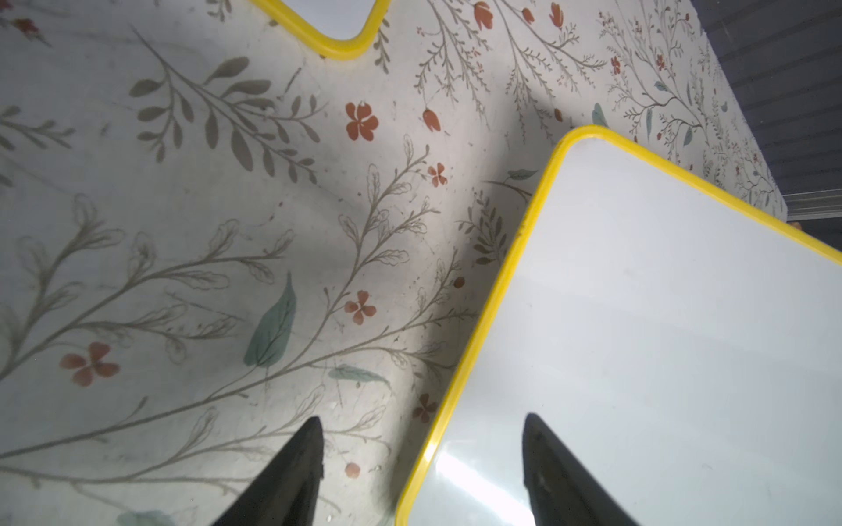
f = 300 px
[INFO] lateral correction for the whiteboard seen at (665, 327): right
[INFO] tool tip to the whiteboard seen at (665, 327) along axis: 0.065 metres
